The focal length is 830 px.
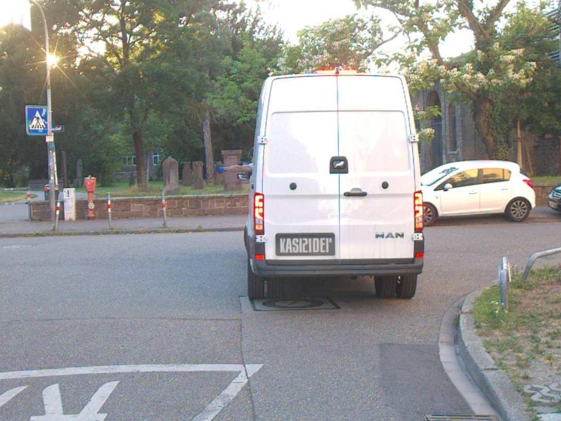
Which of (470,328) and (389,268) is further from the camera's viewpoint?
(389,268)

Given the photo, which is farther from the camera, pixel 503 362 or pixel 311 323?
pixel 311 323

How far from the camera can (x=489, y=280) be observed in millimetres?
11656

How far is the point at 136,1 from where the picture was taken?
4028 cm

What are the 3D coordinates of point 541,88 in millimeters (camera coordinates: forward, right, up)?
(33858, 10545, 4710)

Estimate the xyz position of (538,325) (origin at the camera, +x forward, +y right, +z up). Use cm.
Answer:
(774, 235, -100)

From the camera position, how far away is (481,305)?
871 cm

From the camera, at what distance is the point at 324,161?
911cm

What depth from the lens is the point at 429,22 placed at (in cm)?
2293

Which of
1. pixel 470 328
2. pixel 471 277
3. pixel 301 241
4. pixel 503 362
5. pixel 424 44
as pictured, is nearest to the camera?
pixel 503 362

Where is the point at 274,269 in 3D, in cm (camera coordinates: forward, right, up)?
(902, -7, -61)

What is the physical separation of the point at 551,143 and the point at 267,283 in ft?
104

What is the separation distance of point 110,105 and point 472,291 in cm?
3251

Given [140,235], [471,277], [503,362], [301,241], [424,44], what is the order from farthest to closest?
[424,44], [140,235], [471,277], [301,241], [503,362]

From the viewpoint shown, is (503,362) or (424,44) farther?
(424,44)

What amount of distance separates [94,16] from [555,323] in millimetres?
36290

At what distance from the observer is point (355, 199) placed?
9.11 metres

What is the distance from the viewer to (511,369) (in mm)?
6301

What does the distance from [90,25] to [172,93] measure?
20.9 feet

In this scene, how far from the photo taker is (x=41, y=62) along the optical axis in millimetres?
40273

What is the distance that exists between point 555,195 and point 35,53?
26.8 m

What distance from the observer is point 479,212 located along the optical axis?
71.9 ft

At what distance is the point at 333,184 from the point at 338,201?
194mm
